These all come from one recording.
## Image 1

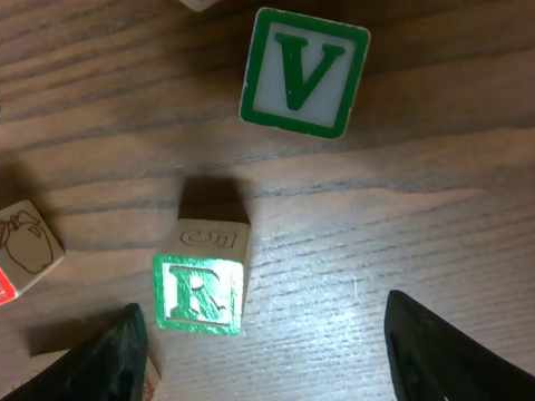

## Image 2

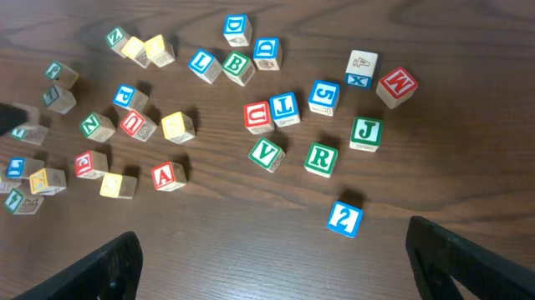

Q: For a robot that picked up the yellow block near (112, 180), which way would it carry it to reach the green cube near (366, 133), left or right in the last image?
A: Right.
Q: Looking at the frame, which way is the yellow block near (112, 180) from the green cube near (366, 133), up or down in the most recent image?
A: Down.
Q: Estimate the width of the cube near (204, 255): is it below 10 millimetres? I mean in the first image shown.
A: No.
